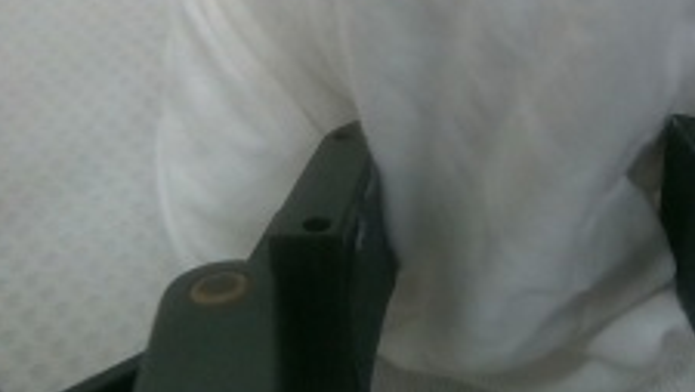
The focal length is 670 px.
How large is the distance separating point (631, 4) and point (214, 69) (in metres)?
0.070

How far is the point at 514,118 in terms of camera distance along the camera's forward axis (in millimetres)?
85

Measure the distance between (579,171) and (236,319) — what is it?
1.80 inches

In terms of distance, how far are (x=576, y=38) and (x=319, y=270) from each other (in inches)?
1.63

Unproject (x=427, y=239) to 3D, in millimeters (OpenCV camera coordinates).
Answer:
(12, 6, 98)

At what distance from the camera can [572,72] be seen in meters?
0.080

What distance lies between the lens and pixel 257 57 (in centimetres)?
11.2

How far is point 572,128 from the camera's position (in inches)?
3.24

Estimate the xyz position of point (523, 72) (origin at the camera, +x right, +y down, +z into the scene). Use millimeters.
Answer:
(22, -16, 83)

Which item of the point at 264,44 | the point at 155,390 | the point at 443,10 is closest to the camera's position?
the point at 155,390

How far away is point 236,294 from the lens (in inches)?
2.82

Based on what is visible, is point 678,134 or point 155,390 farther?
point 678,134

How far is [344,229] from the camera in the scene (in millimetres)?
74

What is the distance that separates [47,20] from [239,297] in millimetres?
117

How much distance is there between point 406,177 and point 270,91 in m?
0.029

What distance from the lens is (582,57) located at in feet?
0.260

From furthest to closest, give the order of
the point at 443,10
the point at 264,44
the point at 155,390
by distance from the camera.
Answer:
the point at 264,44, the point at 443,10, the point at 155,390

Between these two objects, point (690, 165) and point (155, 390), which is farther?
point (690, 165)

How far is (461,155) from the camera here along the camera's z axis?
9.1cm

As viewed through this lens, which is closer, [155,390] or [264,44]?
[155,390]

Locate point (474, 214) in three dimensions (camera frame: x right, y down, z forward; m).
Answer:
(0.018, 0.003, 0.092)

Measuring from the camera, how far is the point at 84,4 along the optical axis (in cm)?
16.2
